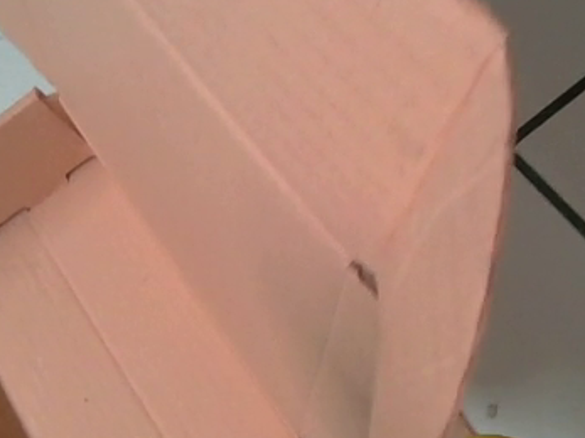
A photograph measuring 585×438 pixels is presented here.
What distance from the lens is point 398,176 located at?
0.249 ft

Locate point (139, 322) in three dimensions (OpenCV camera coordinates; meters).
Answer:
(-0.055, 0.037, 0.238)

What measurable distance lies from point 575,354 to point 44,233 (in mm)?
194

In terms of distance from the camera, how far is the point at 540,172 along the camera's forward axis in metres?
0.217

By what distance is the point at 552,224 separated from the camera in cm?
21.1

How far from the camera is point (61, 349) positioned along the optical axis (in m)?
0.242

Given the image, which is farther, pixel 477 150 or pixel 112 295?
pixel 112 295

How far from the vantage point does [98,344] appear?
0.783ft

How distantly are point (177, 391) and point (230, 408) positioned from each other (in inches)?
0.78

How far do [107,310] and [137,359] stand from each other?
22 mm

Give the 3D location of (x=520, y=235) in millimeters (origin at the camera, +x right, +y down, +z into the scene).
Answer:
(73, 5, 213)

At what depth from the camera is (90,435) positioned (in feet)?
0.752

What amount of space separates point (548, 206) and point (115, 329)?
0.155 m

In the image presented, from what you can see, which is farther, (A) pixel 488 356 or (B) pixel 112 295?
(B) pixel 112 295

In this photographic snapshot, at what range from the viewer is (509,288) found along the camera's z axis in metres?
0.209

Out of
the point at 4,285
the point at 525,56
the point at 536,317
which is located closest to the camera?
the point at 536,317

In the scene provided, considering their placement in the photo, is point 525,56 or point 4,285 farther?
point 4,285

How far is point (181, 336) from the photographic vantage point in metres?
0.232

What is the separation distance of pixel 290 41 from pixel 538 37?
174 millimetres

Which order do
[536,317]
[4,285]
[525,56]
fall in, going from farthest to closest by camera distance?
1. [4,285]
2. [525,56]
3. [536,317]

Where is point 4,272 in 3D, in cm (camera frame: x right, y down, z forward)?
(-11.1, 2.1, 25.8)

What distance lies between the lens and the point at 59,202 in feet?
0.855

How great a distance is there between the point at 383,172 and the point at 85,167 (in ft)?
0.680
